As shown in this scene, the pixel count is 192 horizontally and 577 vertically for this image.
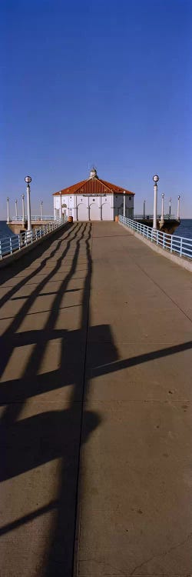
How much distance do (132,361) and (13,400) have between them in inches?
72.5

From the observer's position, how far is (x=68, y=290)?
37.4 feet

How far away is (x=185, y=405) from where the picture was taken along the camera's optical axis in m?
4.60

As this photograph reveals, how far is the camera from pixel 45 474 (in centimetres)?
342

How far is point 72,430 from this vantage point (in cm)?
408

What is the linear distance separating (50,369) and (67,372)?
0.86ft

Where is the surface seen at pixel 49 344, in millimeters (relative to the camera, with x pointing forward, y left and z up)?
(6711, 718, -861)

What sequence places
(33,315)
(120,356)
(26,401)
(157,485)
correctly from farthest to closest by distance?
(33,315) → (120,356) → (26,401) → (157,485)

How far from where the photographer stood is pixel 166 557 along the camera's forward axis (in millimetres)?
2633

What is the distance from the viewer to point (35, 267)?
55.1 ft

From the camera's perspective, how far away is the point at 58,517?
2939 mm

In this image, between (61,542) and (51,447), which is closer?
(61,542)

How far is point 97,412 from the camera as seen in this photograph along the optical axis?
4.45 metres

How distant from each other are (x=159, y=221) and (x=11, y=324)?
5648 cm

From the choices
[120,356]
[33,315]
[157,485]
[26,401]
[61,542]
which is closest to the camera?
[61,542]

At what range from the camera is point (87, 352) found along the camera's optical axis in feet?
20.5

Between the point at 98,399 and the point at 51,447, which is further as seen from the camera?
the point at 98,399

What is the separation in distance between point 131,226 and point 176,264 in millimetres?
22510

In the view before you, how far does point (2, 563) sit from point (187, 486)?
55.7 inches

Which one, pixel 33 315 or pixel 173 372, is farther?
pixel 33 315

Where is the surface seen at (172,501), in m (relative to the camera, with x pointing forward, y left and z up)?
(3.09, -0.54, -1.52)

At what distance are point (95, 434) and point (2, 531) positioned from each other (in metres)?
1.33

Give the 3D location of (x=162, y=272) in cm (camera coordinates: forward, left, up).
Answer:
(1483, -227, 54)
